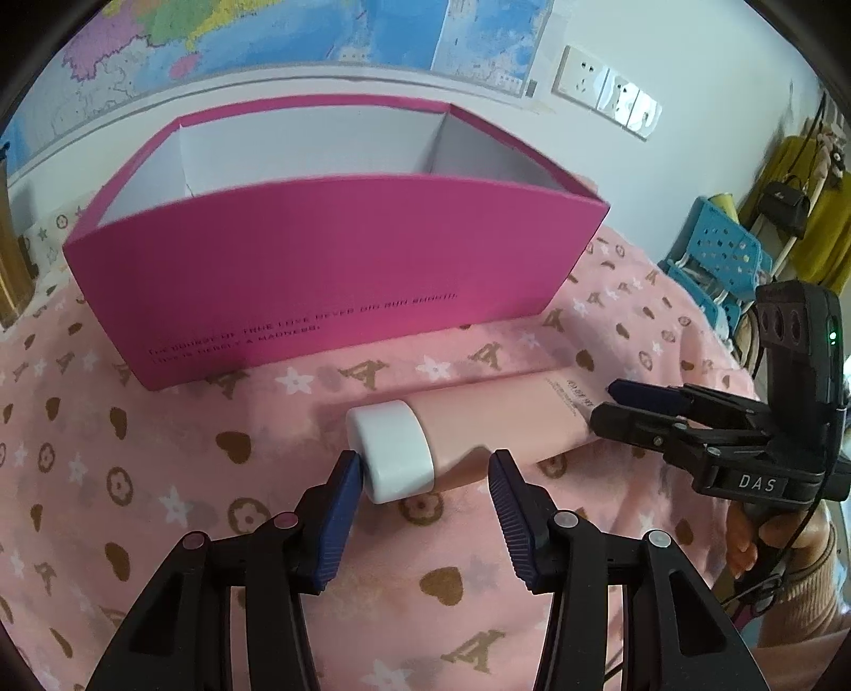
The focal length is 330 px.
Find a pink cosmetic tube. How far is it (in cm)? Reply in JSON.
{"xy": [495, 420], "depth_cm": 13.7}
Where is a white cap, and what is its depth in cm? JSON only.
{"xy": [391, 452], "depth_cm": 11.5}
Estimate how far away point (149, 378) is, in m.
0.130
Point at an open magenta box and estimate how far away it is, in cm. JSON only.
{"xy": [341, 255], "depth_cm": 12.9}
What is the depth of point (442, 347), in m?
0.198
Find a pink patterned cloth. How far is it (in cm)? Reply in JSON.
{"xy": [160, 436], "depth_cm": 12.4}
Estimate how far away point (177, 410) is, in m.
0.135
